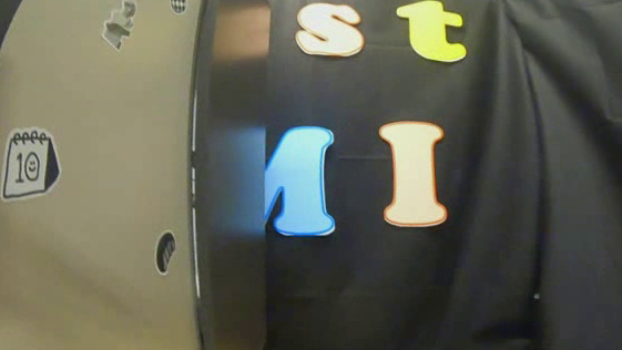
Operator: between point <529, 79> and point <93, 332> which is further from camera
Reply in plain English.
Robot: It's point <529, 79>.
Operator: between the open cabinet door @ <72, 226> and point <116, 130> which is further from camera
Reply in plain English.
Robot: It's point <116, 130>.
Operator: between point <211, 17> and point <95, 106> which is further from camera
Reply in plain English.
Robot: It's point <211, 17>.
Operator: between point <366, 278> and point <258, 101> which is further from camera
Reply in plain English.
Robot: It's point <366, 278>.
Operator: Report the point-to-point distance between the open cabinet door @ <72, 226> and point <366, 278>. [cm] Reply in plain English.
Robot: Approximately 69.2 cm.
